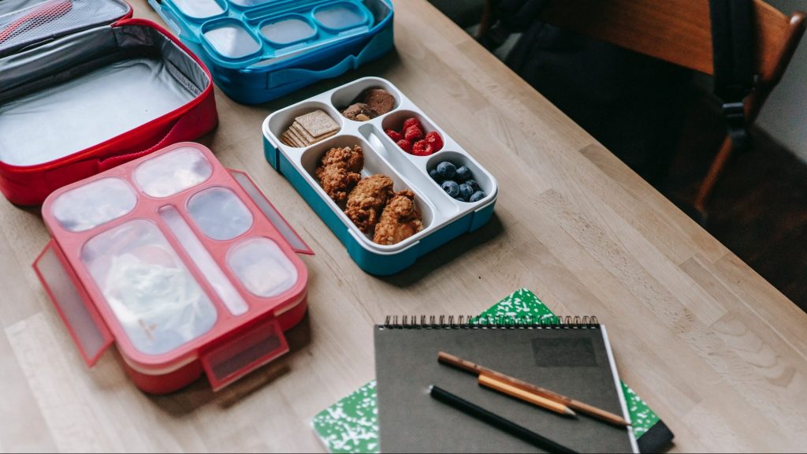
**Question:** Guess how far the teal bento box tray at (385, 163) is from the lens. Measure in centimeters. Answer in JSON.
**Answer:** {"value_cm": 97.7}

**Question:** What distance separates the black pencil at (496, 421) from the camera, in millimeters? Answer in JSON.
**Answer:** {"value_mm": 811}

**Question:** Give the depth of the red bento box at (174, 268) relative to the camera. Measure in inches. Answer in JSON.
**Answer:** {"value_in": 33.2}

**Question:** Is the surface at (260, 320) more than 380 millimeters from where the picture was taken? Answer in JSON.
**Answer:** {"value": true}

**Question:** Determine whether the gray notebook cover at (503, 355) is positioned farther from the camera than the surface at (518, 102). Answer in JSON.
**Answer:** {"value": false}

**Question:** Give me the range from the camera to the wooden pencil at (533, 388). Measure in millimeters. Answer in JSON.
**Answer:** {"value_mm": 832}

